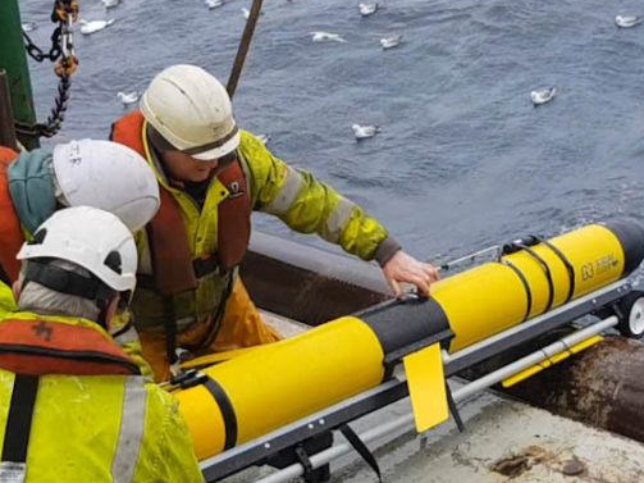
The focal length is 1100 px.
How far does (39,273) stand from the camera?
2.06 metres

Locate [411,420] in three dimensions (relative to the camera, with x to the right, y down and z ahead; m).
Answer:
(0.31, 0.62, 3.77)

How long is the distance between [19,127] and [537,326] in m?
2.41

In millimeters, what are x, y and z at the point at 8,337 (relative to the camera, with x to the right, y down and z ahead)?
(-567, 174, 1977)

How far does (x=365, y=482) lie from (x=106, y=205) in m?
1.68

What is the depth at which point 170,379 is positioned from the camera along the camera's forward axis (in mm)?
3433

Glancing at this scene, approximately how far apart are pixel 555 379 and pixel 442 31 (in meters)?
10.5

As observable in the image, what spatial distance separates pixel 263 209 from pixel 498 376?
1069mm

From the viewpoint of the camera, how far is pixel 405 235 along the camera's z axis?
30.0 ft

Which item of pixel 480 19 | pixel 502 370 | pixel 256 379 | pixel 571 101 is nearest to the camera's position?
pixel 256 379

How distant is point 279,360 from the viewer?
347cm

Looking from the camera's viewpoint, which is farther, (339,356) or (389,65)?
(389,65)

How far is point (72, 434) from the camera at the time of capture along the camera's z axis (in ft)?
6.57

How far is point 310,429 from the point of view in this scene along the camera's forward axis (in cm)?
346

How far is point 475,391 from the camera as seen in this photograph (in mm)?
3925

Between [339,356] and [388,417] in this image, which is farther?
[388,417]

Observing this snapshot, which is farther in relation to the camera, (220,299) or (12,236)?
(220,299)

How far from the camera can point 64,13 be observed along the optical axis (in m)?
4.69

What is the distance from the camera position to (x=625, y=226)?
180 inches

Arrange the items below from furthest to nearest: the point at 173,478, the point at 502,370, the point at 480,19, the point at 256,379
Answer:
the point at 480,19 → the point at 502,370 → the point at 256,379 → the point at 173,478

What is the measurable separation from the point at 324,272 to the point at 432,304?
1.47 meters

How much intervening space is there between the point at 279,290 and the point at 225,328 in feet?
4.94

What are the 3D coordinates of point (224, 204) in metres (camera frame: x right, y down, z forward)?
(-0.30, -0.12, 3.43)
